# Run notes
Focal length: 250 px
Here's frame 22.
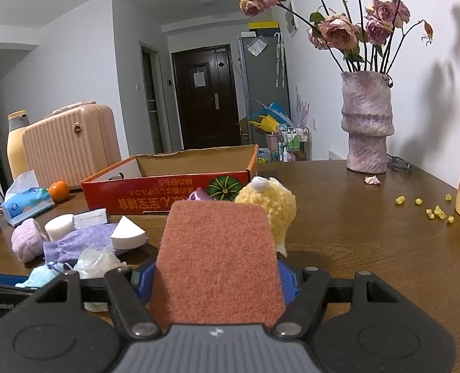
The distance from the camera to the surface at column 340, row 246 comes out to 0.3 m.
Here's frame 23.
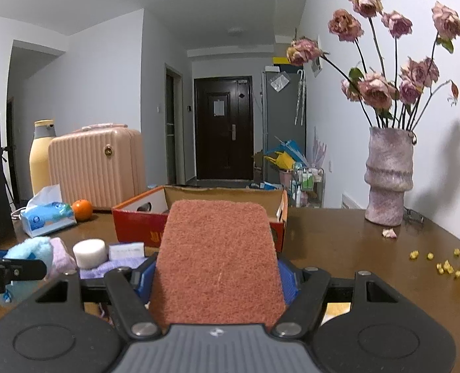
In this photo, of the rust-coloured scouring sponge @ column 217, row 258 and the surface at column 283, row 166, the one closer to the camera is the rust-coloured scouring sponge @ column 217, row 258.
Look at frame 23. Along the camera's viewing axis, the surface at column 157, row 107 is 3.2 m out.
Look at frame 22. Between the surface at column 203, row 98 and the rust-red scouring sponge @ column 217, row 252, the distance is 4.9 m.
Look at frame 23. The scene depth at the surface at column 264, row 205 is 0.6 m.
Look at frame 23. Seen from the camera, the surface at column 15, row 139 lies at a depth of 3.0 m.
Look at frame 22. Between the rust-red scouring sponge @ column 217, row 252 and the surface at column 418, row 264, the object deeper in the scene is the surface at column 418, row 264.
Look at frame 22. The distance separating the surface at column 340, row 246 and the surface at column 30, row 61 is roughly 4.2 m.
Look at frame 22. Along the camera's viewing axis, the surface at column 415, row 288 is 0.2 m out.
